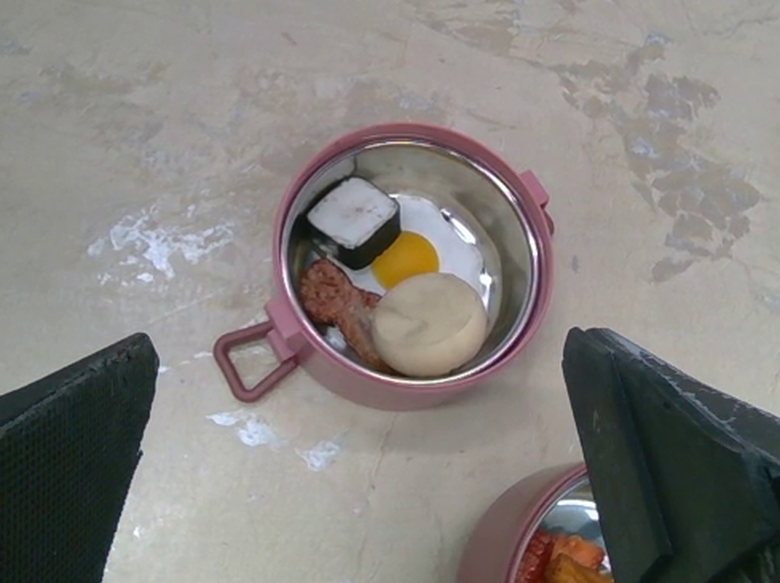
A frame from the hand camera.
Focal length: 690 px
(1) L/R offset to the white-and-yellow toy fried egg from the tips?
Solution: right 20 mm
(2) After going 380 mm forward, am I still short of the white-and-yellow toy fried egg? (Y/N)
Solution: N
